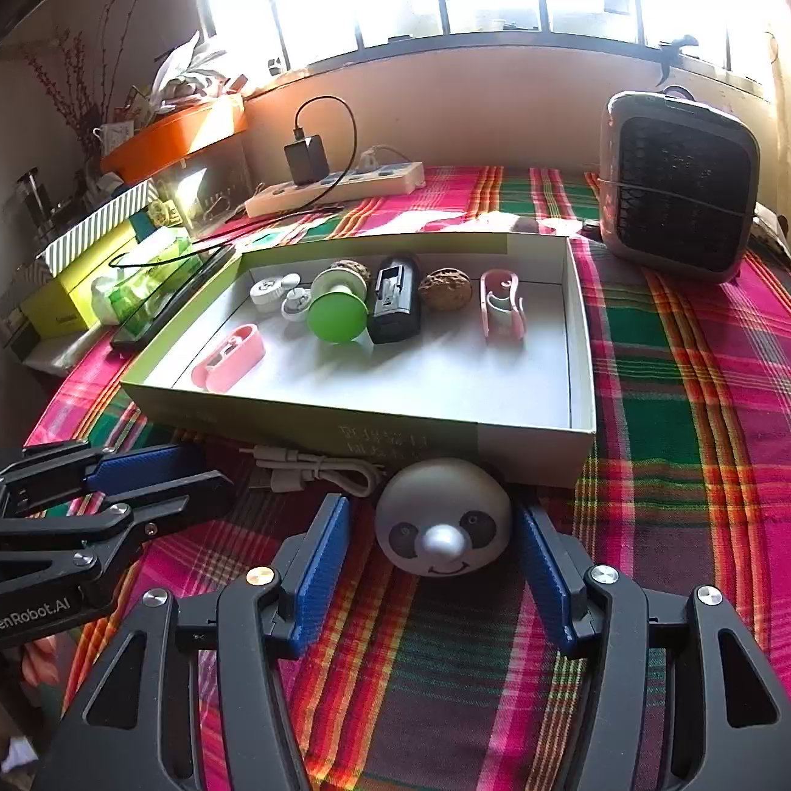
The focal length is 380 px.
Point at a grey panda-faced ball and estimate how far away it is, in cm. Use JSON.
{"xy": [442, 520], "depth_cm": 11.1}
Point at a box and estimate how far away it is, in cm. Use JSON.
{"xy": [507, 404], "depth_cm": 16.4}
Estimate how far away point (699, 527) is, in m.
0.113
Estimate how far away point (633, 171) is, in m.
0.181
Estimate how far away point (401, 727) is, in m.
0.087
